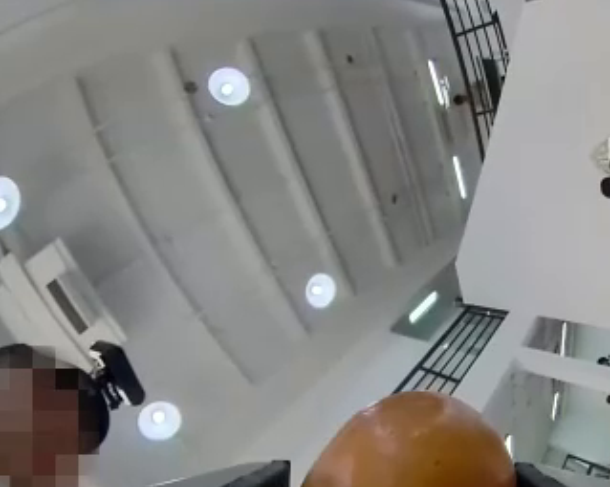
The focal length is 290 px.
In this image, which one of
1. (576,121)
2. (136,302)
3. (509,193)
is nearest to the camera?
(576,121)

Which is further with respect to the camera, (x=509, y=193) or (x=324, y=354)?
(x=324, y=354)

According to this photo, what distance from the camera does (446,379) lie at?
292.4 centimetres

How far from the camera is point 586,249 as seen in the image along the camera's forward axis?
2215 mm

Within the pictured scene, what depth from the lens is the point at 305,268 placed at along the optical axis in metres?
5.367

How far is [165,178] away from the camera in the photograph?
436.1 cm

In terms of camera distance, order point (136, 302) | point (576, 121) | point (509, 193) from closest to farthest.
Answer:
point (576, 121) → point (509, 193) → point (136, 302)

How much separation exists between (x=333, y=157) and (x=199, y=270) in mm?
3219

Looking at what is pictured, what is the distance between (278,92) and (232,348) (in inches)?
174.80

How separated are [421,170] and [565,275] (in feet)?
15.583

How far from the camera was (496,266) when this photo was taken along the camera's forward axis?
10.884 ft

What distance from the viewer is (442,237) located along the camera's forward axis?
6.855 m

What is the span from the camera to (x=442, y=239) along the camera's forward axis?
6.730 meters

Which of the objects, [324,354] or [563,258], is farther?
[324,354]

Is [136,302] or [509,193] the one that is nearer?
[509,193]

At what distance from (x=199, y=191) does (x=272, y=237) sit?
1.354 meters

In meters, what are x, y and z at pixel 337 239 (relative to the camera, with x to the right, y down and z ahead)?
(0.627, -0.086, 5.793)

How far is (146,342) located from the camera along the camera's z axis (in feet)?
13.115

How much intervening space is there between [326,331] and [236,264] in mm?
1997

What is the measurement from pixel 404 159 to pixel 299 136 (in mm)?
2507

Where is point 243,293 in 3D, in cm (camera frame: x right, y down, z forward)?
(-100.2, 77.0, 476.7)

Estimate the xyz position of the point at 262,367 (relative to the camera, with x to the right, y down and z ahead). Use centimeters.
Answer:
(-80.3, 207.8, 476.8)

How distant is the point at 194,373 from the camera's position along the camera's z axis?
4.235 meters
